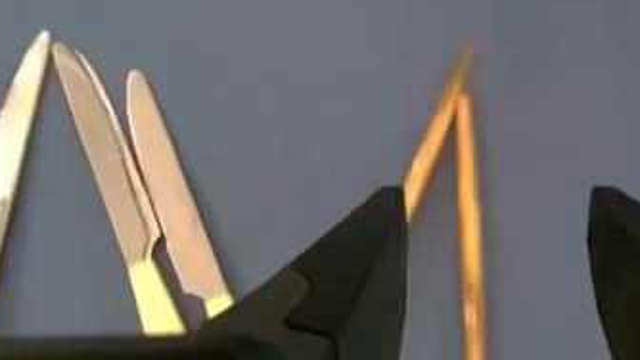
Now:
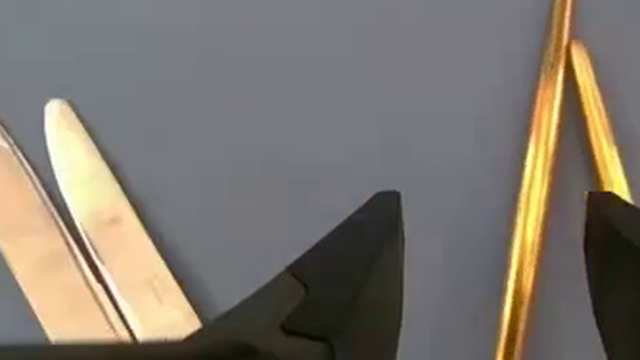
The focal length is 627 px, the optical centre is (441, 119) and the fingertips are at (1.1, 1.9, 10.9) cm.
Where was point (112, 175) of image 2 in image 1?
[167, 133]
